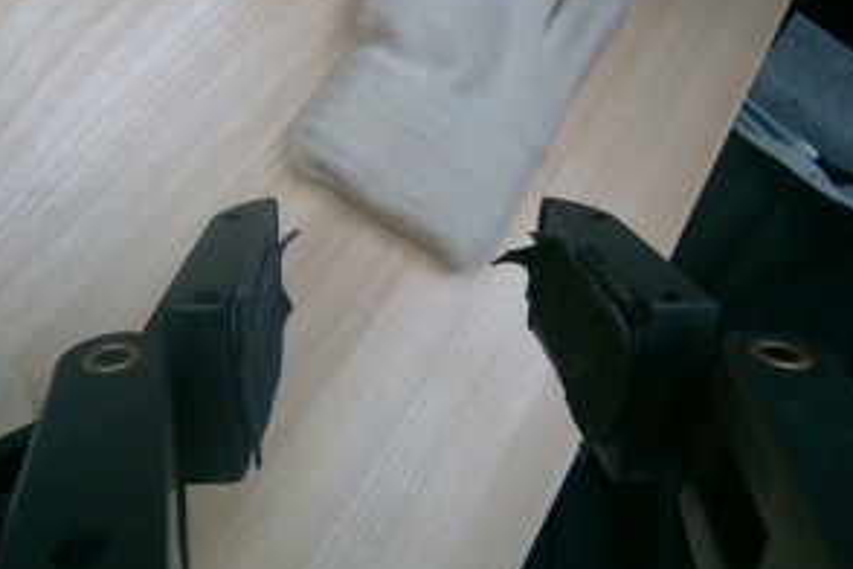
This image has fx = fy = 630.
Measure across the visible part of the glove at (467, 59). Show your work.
Physical span ≈ 8.9 cm
Opposite edges: (366, 5), (563, 112)
Span in pixels = √((563 - 366)² + (112 - 5)²) = 224 px
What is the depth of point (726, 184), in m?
0.301
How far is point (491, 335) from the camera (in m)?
0.218
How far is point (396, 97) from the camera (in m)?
0.217
